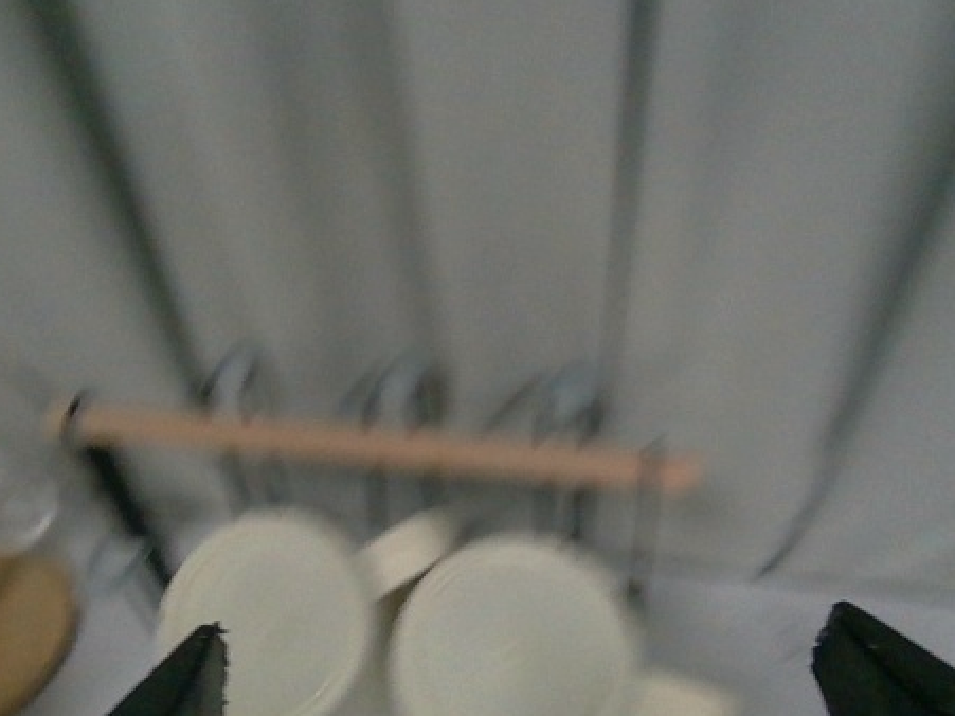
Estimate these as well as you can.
The cup at pixel (526, 685) within 400 mm of the fingers' ends? Answer: yes
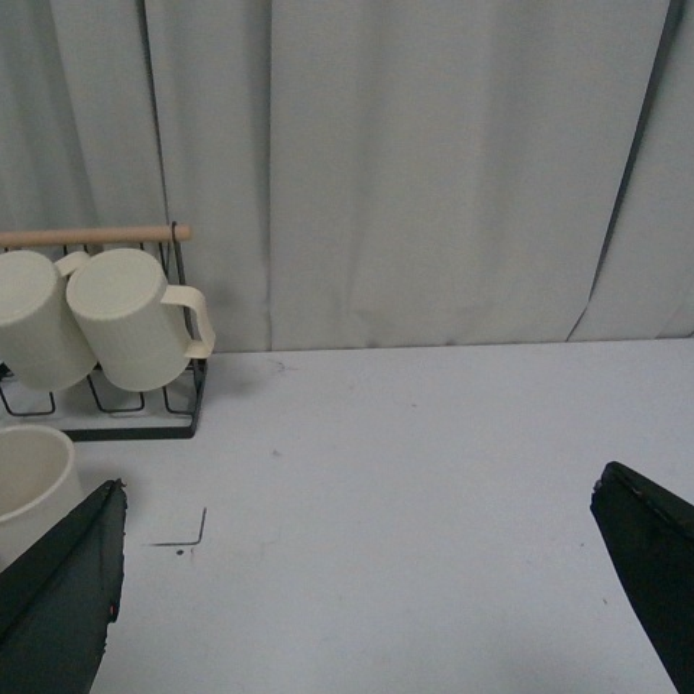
The cup at pixel (126, 310) within 700 mm of the fingers' ends? Answer: yes
